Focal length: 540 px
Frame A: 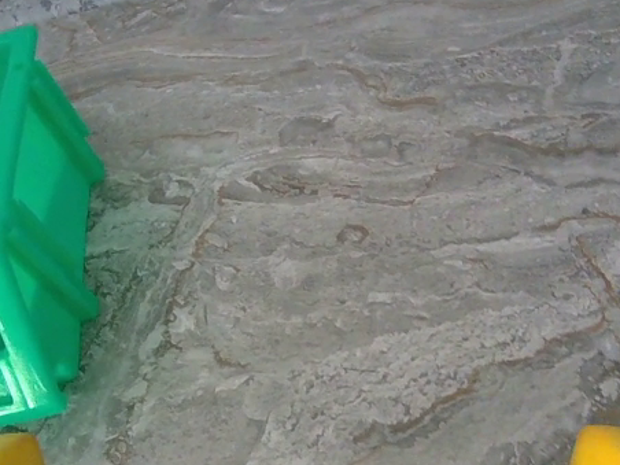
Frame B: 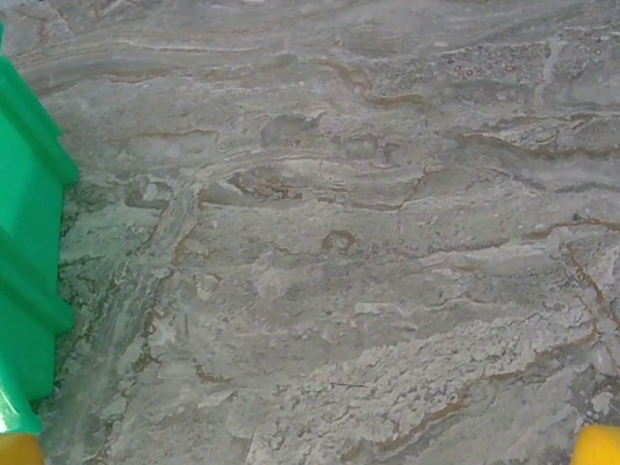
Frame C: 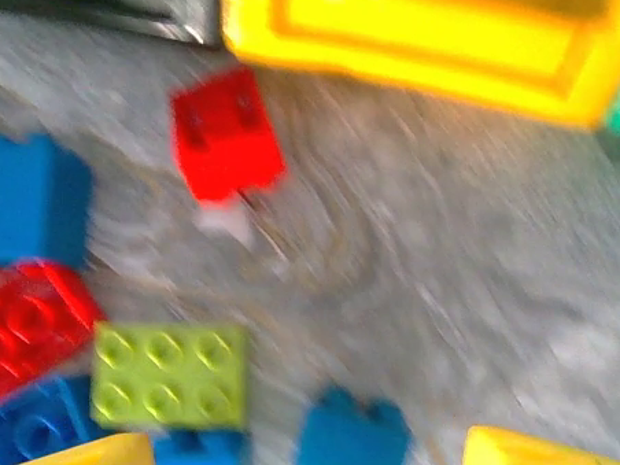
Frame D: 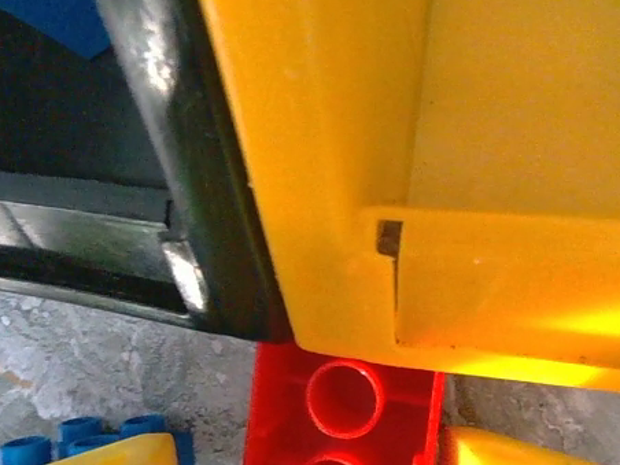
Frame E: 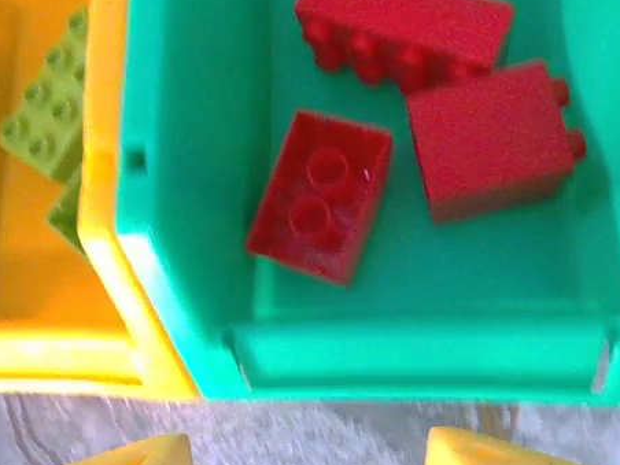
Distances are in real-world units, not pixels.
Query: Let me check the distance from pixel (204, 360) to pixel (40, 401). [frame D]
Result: 46 mm
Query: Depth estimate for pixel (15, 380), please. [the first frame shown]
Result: 190 mm
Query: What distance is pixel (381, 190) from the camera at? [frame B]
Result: 255 mm
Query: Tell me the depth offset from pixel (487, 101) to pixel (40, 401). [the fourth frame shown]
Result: 27 mm
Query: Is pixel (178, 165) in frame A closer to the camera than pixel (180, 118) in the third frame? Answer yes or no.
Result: no
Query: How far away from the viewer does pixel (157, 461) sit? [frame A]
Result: 204 mm
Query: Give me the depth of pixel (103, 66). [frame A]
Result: 373 mm
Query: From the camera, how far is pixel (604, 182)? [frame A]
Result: 243 mm
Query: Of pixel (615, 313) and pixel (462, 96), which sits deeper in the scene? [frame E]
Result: pixel (462, 96)
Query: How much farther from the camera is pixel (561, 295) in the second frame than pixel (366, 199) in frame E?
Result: 51 mm
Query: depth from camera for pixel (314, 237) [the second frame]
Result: 246 mm
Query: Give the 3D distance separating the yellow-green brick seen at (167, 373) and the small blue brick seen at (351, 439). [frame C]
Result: 61 mm
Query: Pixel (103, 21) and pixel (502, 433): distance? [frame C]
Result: 176 mm
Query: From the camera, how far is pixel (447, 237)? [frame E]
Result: 174 mm
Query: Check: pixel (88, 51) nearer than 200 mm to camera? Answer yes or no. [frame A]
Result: no
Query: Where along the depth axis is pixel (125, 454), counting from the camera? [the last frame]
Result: 80 mm
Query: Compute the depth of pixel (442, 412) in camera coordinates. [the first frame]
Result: 196 mm
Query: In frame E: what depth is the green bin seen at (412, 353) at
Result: 133 mm
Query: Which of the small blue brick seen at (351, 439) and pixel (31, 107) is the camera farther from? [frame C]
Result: pixel (31, 107)
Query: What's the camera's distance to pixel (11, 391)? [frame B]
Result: 180 mm
